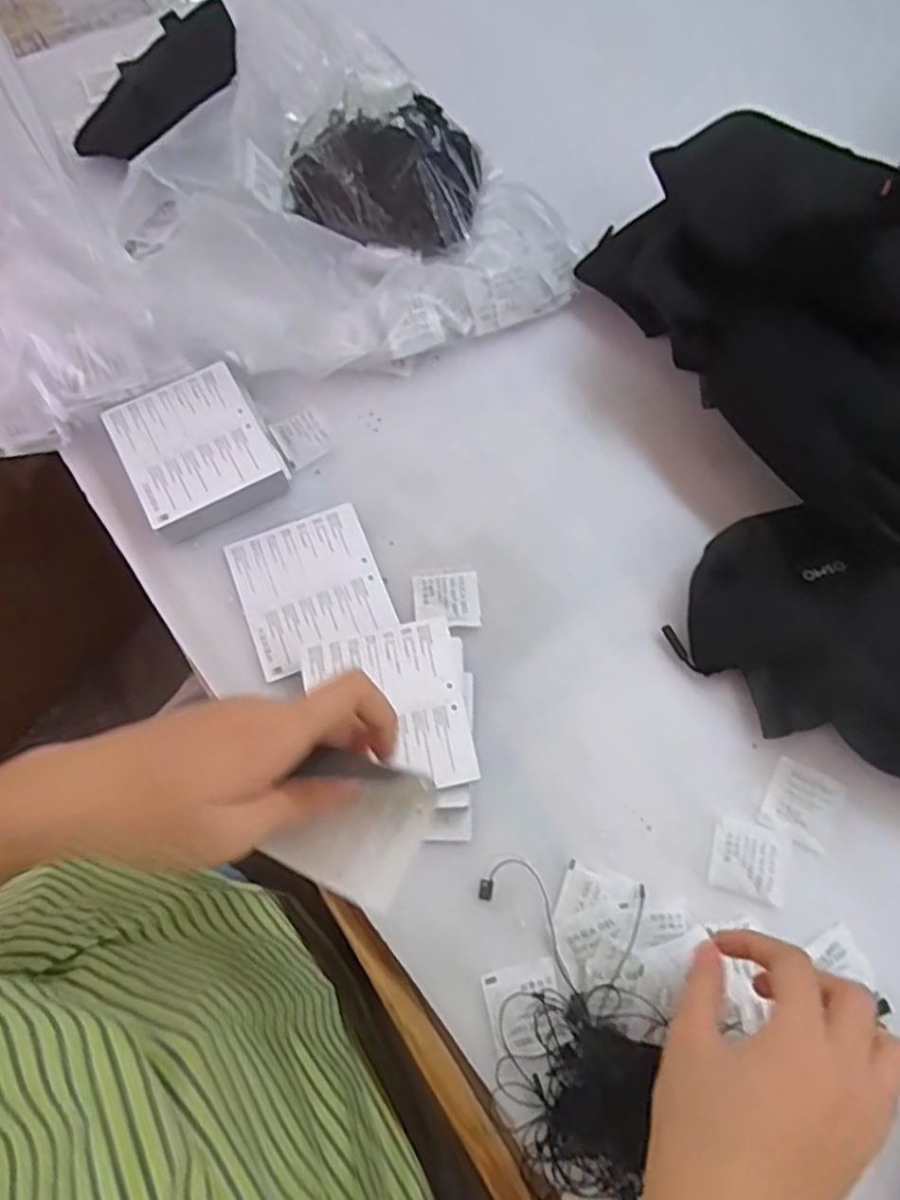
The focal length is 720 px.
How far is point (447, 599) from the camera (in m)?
0.459
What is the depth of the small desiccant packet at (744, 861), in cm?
40.5
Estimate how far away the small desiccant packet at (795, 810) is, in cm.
41.3
